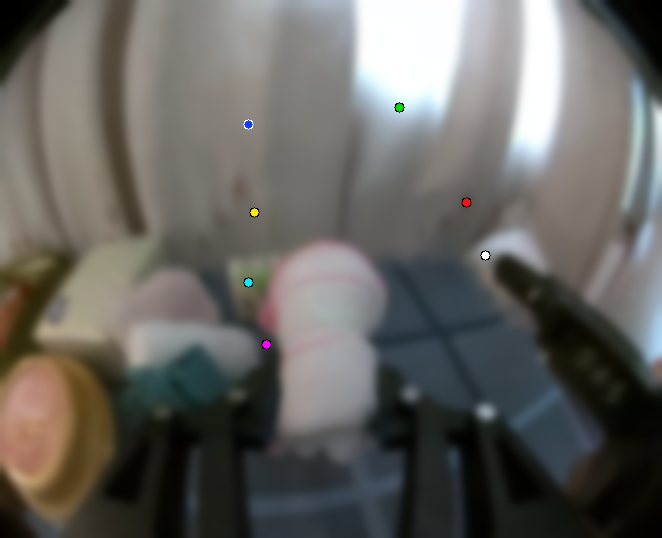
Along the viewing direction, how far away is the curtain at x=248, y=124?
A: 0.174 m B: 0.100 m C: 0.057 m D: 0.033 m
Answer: A
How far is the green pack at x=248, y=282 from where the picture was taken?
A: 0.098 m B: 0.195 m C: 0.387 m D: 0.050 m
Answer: B
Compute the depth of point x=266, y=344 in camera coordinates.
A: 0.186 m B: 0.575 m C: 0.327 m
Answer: A
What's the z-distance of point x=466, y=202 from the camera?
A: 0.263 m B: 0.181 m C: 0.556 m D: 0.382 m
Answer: A
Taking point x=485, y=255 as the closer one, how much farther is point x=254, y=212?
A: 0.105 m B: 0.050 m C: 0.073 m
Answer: A
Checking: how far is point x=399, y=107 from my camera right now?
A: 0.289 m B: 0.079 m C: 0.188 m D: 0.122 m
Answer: C
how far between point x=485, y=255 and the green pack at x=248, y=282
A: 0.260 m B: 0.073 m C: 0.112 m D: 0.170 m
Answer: D
